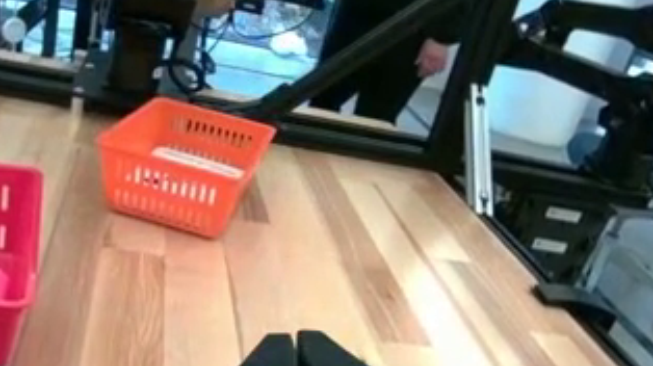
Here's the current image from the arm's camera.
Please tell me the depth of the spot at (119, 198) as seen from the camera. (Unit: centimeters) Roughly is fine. Maybe 50 cm.
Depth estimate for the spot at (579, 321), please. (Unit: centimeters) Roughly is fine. Approximately 55 cm.
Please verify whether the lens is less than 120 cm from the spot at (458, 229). Yes.
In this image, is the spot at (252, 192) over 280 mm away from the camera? Yes.
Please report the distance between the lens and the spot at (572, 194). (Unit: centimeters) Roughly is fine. About 87 cm.
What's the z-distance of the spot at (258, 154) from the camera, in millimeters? Somewhere near 575 mm.
